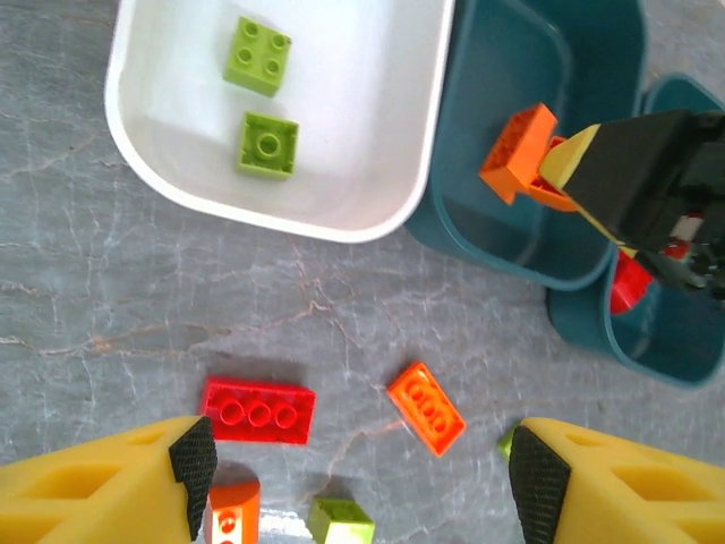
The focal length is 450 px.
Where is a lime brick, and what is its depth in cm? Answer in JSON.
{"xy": [261, 50], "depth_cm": 25.8}
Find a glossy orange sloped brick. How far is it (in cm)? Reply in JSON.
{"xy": [416, 393], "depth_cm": 31.6}
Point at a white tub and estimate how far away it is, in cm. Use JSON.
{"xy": [364, 79], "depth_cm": 30.5}
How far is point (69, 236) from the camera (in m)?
0.24
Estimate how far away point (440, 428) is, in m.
0.32
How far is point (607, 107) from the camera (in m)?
0.35
